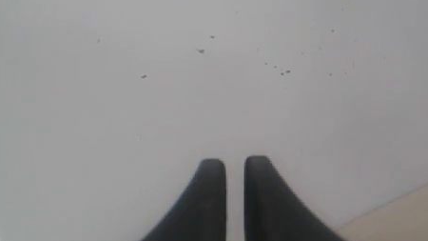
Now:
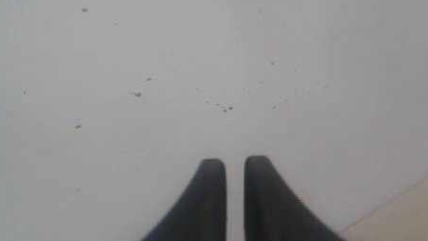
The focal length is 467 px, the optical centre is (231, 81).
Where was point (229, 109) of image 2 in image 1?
[287, 72]
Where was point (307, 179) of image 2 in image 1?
[357, 149]
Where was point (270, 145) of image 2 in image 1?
[323, 111]
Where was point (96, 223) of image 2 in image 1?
[154, 169]
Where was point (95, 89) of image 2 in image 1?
[162, 42]
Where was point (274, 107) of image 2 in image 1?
[331, 74]
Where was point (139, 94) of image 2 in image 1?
[202, 51]
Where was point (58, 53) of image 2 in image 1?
[131, 5]
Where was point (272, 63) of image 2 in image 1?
[333, 30]
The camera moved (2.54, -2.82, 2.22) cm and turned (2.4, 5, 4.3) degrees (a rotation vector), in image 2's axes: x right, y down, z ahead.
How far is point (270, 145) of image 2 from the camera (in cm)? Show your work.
Match in image 1: (323, 111)
Lens distortion: small
With the camera's turn undone = (323, 111) rotated by (-2.4, -5, -4.3) degrees = (284, 125)
Shift in y = 125 − 145 = -20 px
Pixels from centre = 125 − 81 = 44 px
Depth = (focal length × move down − pixels from centre × move ahead) ÷ shift = (467 × (-2.82) − 44 × 2.22) ÷ (-20) = (-1316.94 − 97.68) ÷ (-20) = -1414.62 ÷ (-20) = 70.7 cm
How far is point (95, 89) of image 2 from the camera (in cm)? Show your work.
Match in image 1: (162, 42)
Lens distortion: small
With the camera's turn undone = (162, 42) rotated by (-2.4, -5, -4.3) degrees = (118, 68)
Shift in x = 118 − 95 = 23 px
Pixels from centre = 118 − 231 = -113 px
Depth = (focal length × move right − pixels from centre × move ahead) ÷ shift = (467 × 2.54 − (-113) × 2.22) ÷ 23 = (1186.18 − (-250.86)) ÷ 23 = 1437.04 ÷ 23 = 62.5 cm
